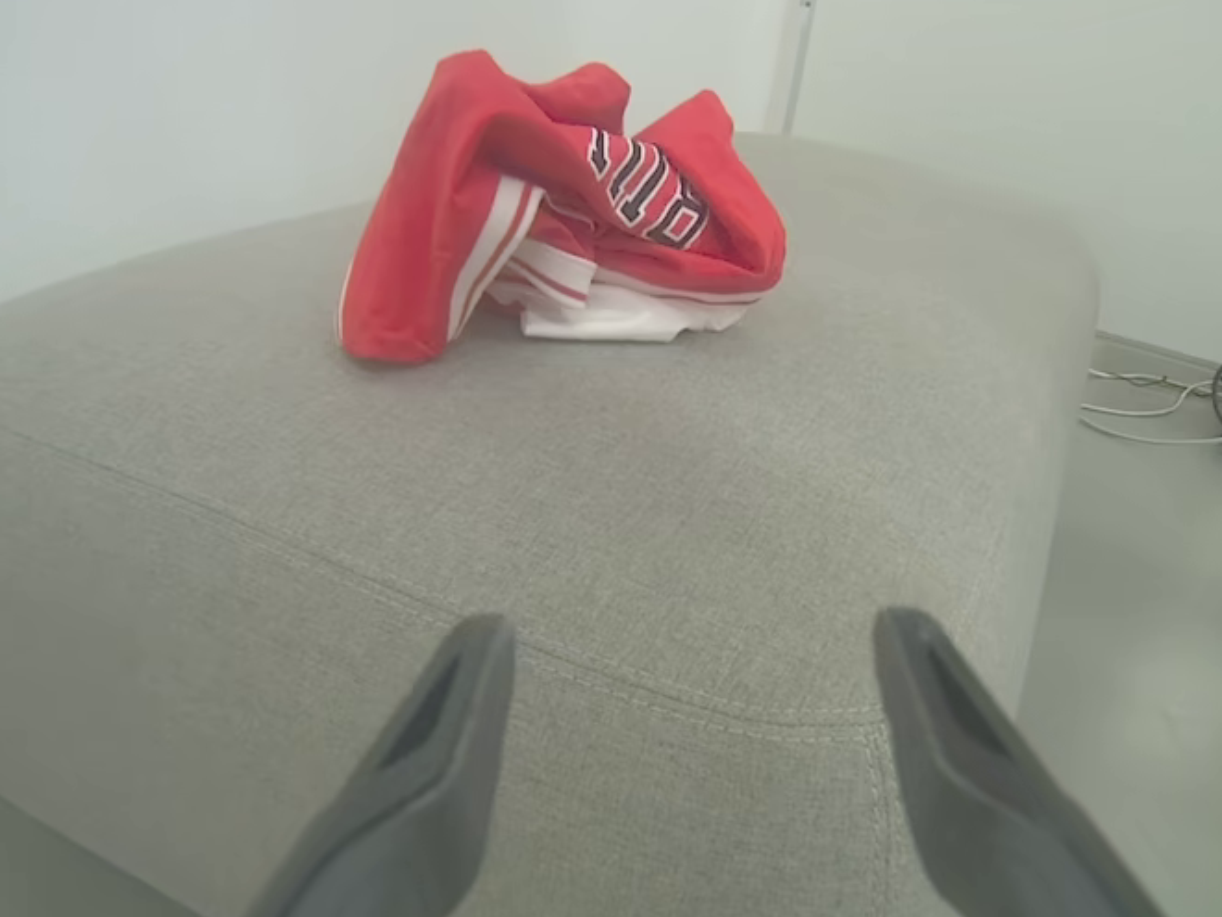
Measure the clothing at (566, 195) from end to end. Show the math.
Physical size ≈ 17.9 cm
Edges: (373, 213), (753, 179)
Apparent size = √((753 - 373)² + (213 - 179)²) = 382 px
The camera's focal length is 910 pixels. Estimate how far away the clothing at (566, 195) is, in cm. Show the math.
Distance = focal length · physical size / apparent size = 910 · 17.9 / 382 = 42.6 cm
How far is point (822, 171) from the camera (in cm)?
90.9
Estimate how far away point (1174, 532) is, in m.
1.106
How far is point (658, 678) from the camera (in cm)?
30.7
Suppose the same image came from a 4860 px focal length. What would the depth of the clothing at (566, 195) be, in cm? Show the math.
Distance = focal length · physical size / apparent size = 4860 · 17.9 / 382 = 227.7 cm
